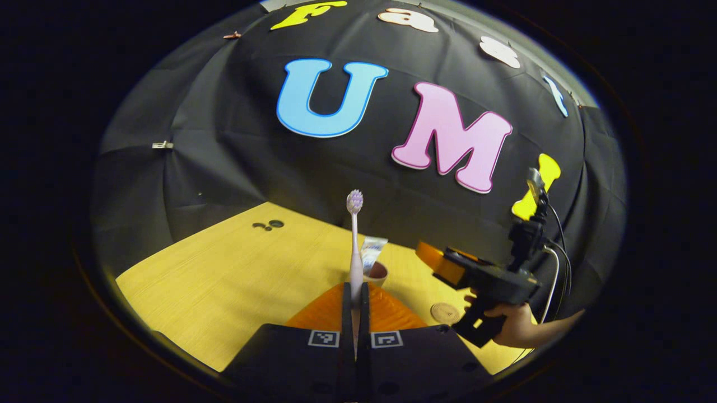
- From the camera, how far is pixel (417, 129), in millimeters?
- The camera is 440mm from pixel (417, 129).
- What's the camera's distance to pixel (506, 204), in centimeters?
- I'd estimate 48.2cm.
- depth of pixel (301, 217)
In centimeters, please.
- It's roughly 64.6cm from the lens.
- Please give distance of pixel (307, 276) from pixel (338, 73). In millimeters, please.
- 629mm or so.
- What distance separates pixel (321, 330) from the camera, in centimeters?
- 6.7cm from the camera.
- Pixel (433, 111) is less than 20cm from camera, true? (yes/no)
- no
